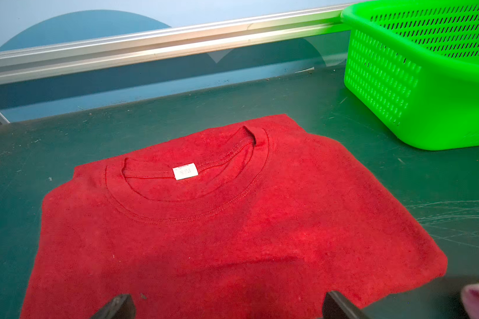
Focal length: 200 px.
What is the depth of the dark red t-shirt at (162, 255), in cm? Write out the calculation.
Actual span: about 32.4 cm
Endpoints: (25, 295), (388, 191)
Span in pixels = sqrt((388 - 25)^2 + (295 - 191)^2) = 378 px
Depth = focal length * actual span / span in pixels = 200 * 32.4 / 378 = 17.1 cm
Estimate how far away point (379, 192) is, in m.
0.189
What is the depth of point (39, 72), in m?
0.292
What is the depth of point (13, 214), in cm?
20.7
